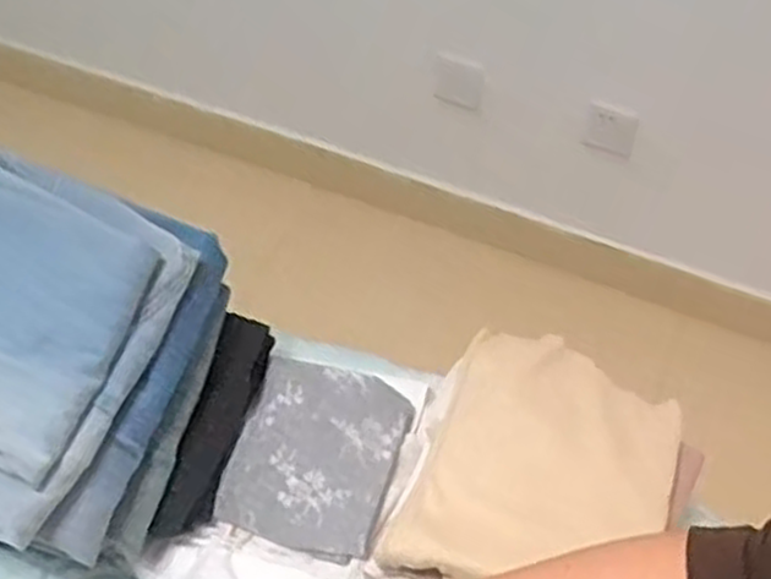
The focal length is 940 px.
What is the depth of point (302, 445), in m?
0.90
